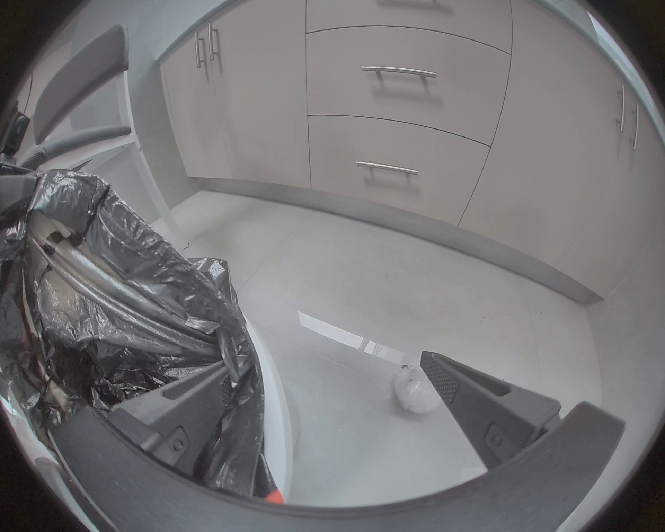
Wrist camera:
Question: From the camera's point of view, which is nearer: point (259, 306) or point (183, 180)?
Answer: Point (259, 306).

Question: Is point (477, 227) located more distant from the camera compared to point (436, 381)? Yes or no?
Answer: Yes.

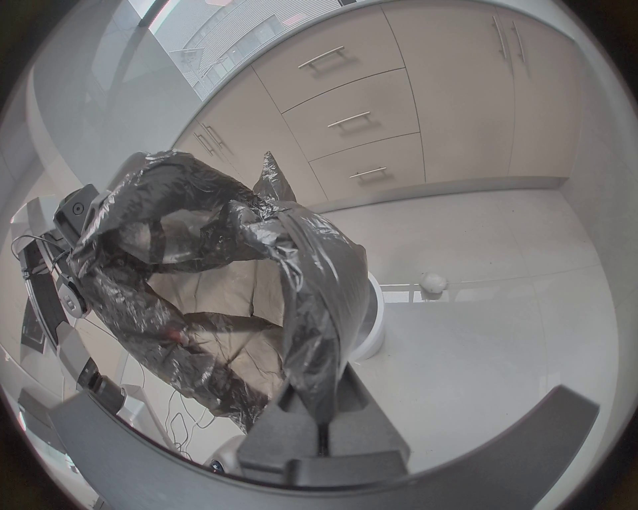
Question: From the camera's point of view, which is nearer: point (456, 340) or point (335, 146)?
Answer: Point (456, 340).

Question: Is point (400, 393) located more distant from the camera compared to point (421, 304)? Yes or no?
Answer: No.

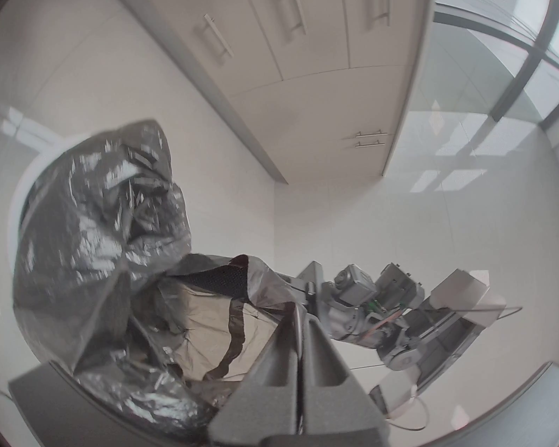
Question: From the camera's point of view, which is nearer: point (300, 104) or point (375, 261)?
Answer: Point (300, 104).

